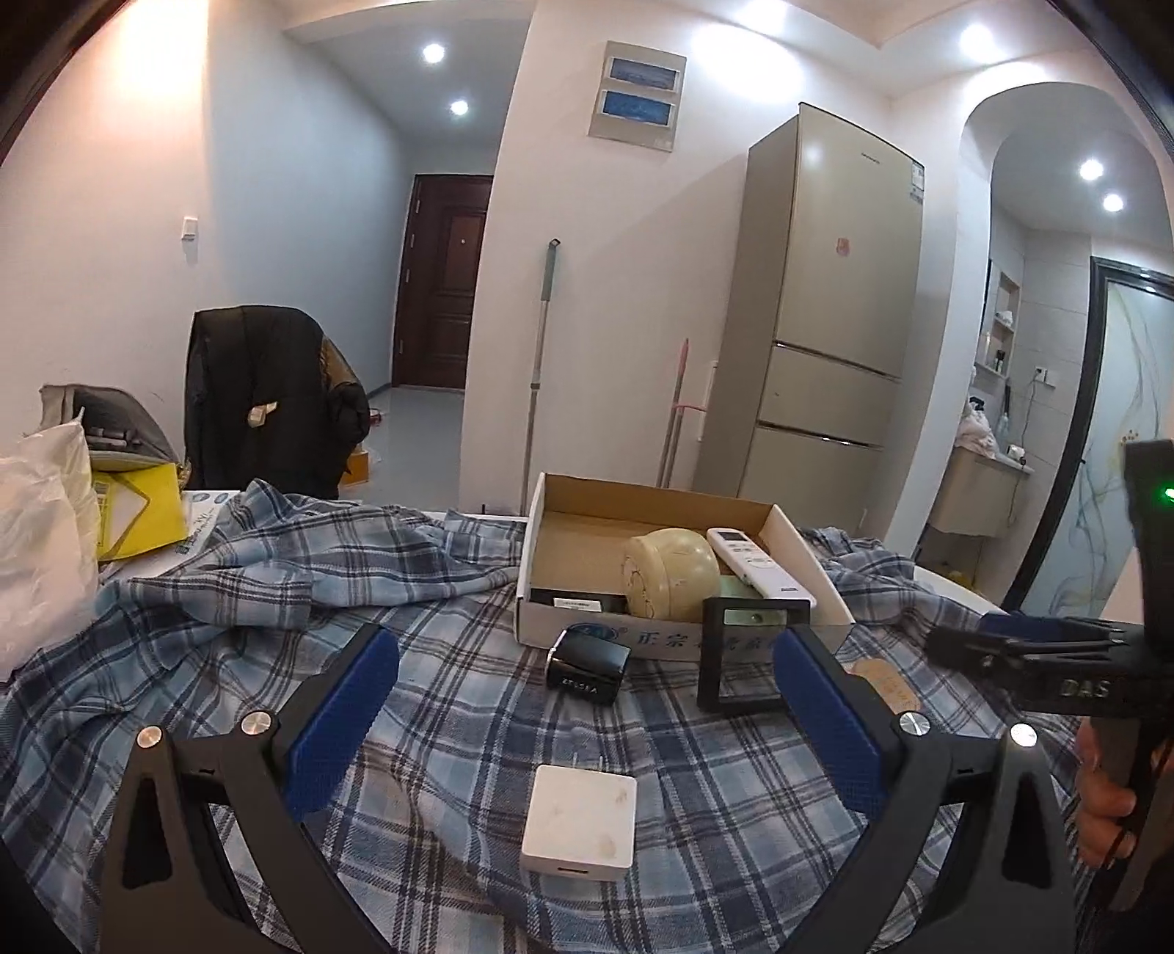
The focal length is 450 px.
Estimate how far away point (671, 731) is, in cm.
22.7
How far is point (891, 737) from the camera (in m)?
0.058
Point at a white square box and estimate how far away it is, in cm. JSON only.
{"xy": [580, 823], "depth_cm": 14.9}
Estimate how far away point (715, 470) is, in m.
1.592
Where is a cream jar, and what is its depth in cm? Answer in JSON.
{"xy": [672, 577], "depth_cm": 26.6}
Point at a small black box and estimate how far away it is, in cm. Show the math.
Pixel: (588, 665)
Edge pixels: (550, 650), (624, 677)
Span in pixels = √((624 - 550)² + (677 - 650)²) = 79 px
True span ≈ 4.3 cm
Depth = focal length × true span / span in pixels = 450 × 4.3 / 79 = 24.5 cm
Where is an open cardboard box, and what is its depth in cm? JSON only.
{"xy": [661, 514], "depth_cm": 43.6}
